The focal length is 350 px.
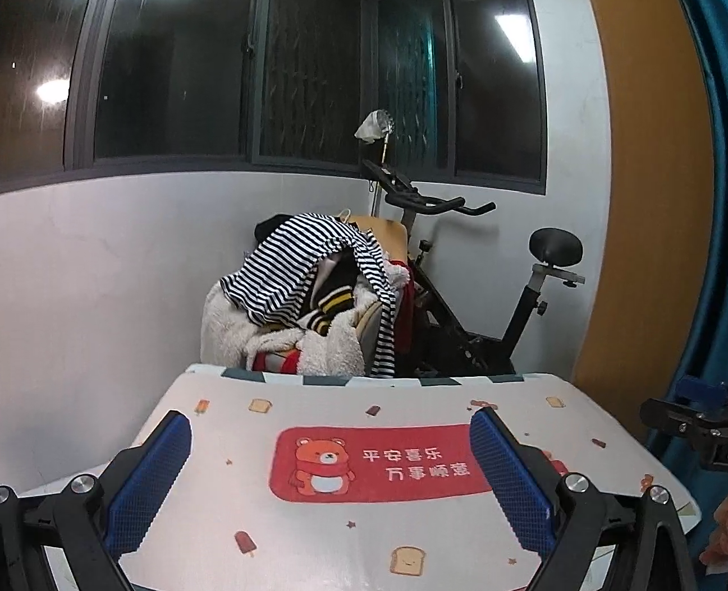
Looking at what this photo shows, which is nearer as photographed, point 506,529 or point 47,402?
point 506,529

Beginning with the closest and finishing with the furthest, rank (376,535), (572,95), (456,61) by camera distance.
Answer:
(376,535) → (572,95) → (456,61)

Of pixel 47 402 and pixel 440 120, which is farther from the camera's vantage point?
pixel 440 120

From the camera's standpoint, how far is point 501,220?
55.57 inches

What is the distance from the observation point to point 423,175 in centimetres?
184.8

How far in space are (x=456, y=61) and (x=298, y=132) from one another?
91.7cm

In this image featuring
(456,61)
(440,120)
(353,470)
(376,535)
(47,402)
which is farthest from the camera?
(440,120)

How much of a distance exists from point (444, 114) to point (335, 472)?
1732mm

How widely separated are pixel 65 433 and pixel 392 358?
1130 mm

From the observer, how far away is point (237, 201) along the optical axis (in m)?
1.181

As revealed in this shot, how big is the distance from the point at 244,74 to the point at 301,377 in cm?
132.2

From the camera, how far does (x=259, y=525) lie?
14.20 inches

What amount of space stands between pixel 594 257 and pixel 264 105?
5.187 ft

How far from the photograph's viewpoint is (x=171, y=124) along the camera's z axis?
105.4 cm

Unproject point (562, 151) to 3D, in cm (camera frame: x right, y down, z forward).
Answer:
(83.5, -60.0, 117.2)

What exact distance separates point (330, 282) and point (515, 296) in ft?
2.835

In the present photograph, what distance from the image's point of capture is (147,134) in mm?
988

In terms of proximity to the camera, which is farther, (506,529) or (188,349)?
(188,349)

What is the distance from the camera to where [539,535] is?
64mm

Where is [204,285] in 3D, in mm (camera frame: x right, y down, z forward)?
(-564, -41, 1138)

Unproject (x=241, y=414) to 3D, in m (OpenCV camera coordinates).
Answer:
(-0.227, 0.224, 0.594)

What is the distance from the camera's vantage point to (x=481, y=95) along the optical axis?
1.414m

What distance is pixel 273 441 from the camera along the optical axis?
534 millimetres
